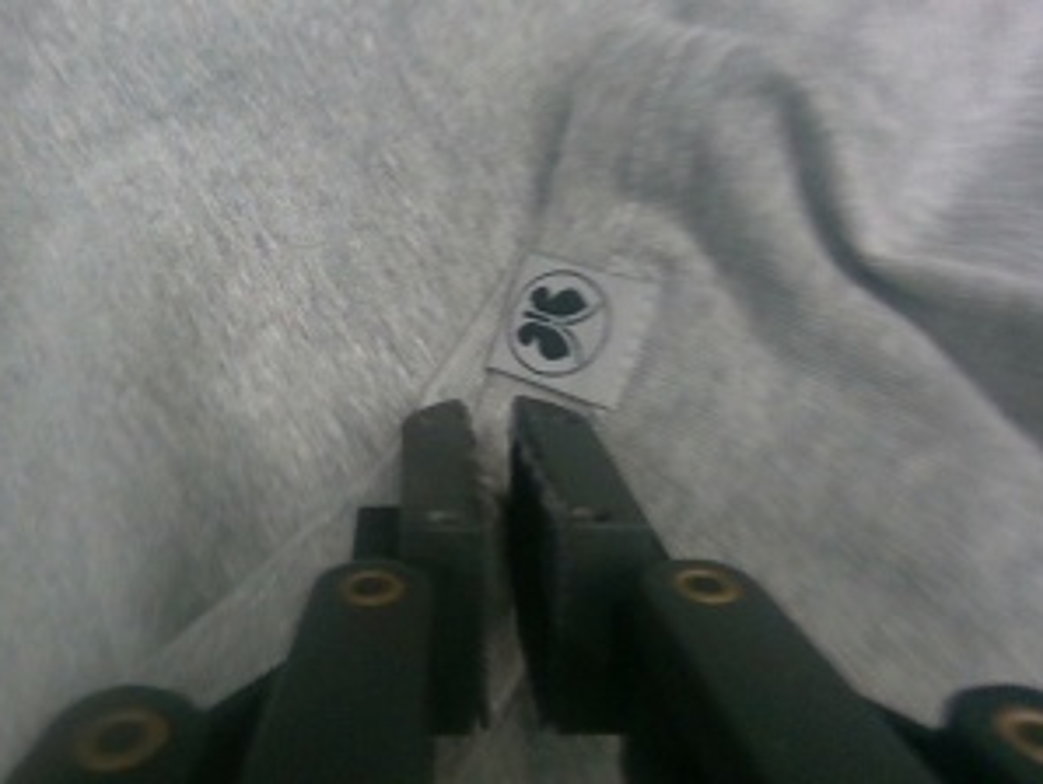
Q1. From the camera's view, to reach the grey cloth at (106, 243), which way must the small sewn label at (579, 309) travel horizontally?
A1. Left.

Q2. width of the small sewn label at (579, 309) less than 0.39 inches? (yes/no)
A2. No.

